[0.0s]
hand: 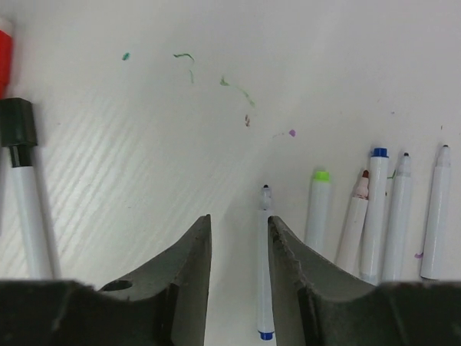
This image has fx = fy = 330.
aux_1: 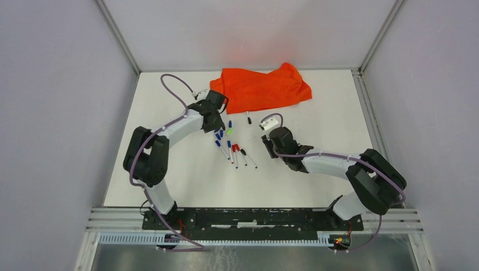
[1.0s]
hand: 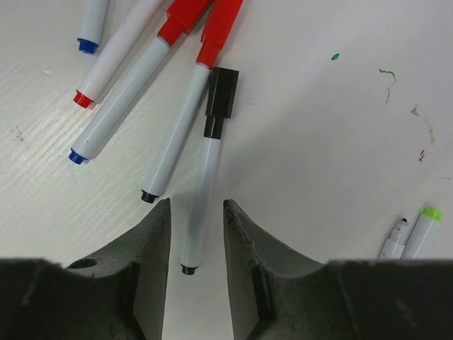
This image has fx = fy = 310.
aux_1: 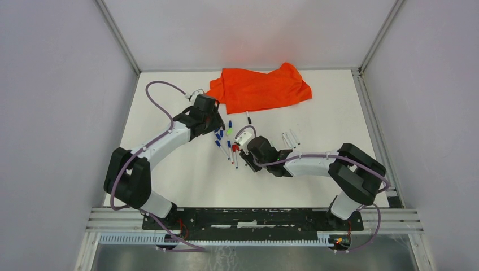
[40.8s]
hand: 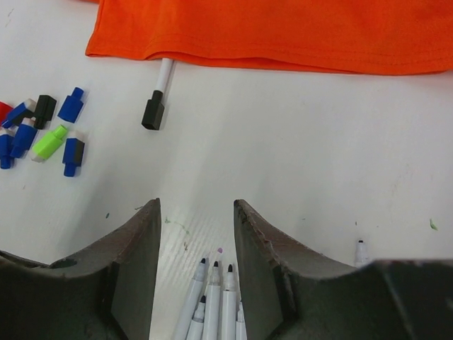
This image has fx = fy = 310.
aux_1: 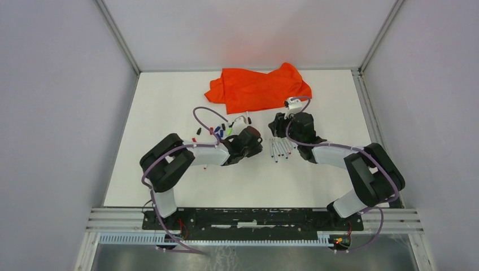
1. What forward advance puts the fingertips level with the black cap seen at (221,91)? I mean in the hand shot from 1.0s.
Approximately 3.9 centimetres.
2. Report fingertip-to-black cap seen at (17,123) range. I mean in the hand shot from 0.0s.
About 11.8 centimetres from the black cap seen at (17,123).
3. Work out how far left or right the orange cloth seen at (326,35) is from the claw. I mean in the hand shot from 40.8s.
About 9.9 centimetres to the right, I think.
